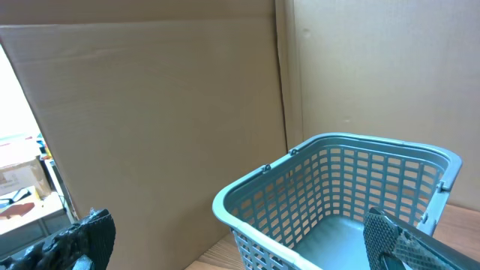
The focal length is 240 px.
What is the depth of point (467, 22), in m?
0.58
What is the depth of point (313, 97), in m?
0.92
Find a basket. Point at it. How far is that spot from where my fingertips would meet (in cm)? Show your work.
Where the fingertips would meet: at (238, 221), depth ~ 9.5 cm
Basket: at (292, 208), depth ~ 63.0 cm
Forward = object depth - fingertip depth = 63.0 - 9.5 = 53.5 cm
Right of the fingertips ~ 13.6 cm
Down from the fingertips ~ 15.6 cm
Straight-line distance = sqrt(forward**2 + right**2 + down**2) = sqrt(53.5**2 + 13.6**2 + 15.6**2) = 57.4 cm
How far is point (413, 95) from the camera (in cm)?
70.1
